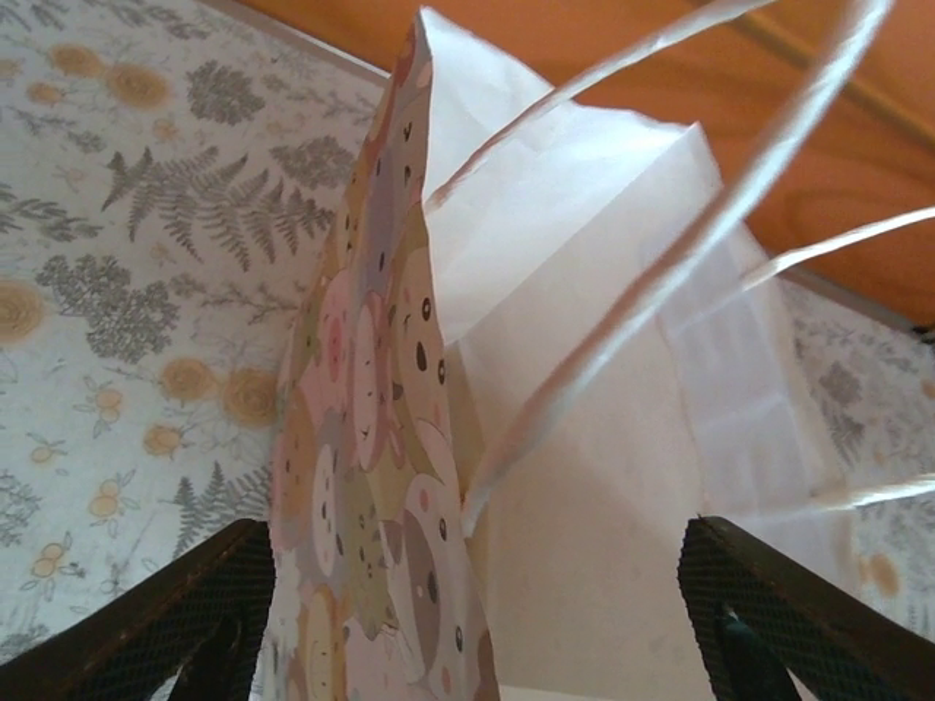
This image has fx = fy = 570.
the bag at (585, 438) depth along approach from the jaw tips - 0.142 meters
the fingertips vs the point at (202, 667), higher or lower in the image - higher
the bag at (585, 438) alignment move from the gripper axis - right by 0.050 meters, then down by 0.079 meters
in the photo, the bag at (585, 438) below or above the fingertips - above
